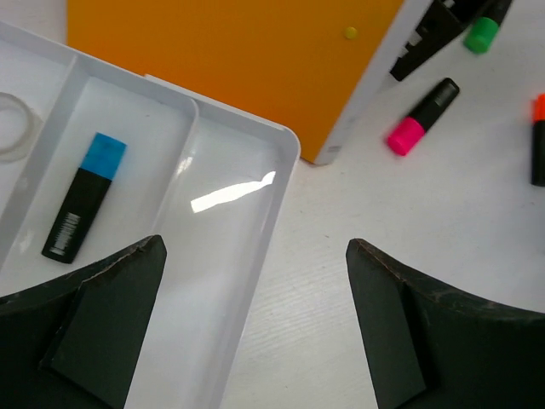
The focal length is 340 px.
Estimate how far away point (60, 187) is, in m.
0.271
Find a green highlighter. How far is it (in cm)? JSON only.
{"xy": [481, 36], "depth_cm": 36.2}
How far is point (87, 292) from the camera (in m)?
0.089
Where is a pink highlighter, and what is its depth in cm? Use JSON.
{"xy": [430, 108], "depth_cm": 33.9}
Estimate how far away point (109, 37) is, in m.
0.265
